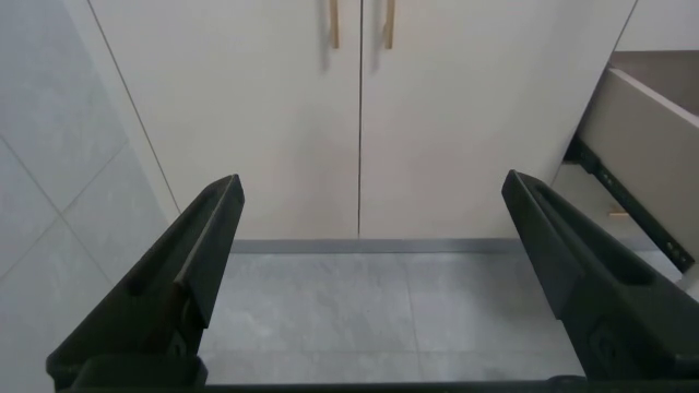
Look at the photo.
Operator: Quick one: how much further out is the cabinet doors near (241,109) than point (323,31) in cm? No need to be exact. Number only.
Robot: 8
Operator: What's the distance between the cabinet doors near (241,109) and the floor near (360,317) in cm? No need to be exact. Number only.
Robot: 53
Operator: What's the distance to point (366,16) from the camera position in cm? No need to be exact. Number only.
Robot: 53
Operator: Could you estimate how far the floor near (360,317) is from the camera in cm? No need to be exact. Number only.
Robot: 84
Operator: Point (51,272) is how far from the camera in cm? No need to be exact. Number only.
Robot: 48
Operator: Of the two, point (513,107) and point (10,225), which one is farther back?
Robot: point (513,107)
